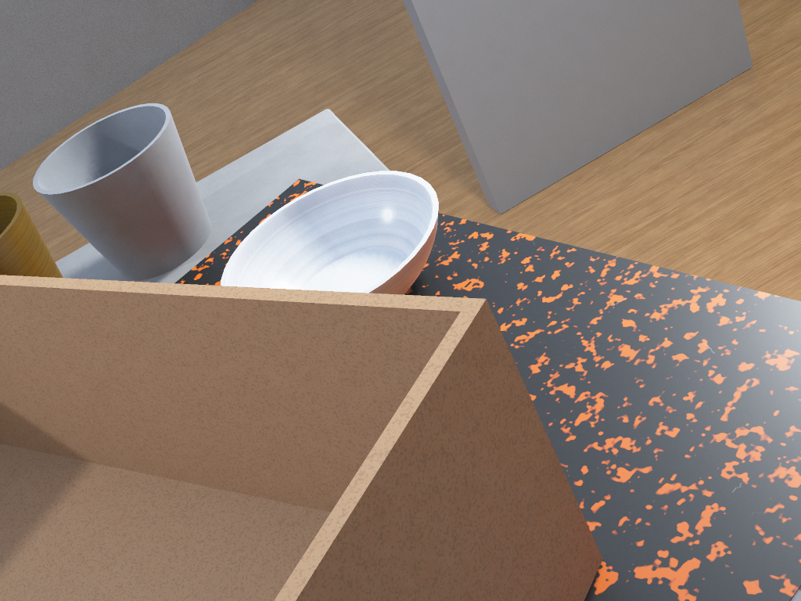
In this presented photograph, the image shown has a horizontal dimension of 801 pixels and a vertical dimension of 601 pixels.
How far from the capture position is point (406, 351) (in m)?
0.336

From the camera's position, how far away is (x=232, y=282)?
55.6 cm

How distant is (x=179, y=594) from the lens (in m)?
0.438

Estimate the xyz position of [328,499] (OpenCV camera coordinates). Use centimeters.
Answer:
(-2.8, 7.9, 43.3)

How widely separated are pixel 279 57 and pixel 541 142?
57.54 inches

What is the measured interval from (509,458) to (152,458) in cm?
22.3

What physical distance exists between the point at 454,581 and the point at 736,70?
2.181 m

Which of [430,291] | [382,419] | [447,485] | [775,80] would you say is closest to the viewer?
[447,485]

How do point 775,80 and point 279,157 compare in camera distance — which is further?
point 775,80

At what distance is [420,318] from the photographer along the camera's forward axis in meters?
0.321

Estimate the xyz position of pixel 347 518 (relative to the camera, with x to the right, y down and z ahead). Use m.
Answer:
(-0.013, 0.052, 0.263)

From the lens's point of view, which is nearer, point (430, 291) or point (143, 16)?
point (430, 291)

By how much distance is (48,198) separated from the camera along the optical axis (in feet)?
2.049

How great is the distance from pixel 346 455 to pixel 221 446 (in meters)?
0.071

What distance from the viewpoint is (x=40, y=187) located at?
2.073ft

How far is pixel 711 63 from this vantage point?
7.431ft

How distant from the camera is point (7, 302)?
0.451 m
